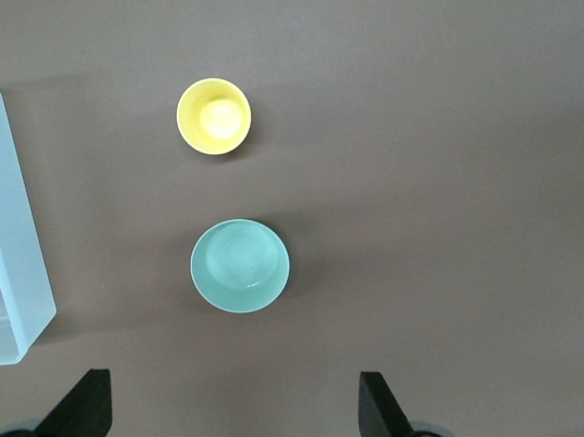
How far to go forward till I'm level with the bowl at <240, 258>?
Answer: 15.3 in
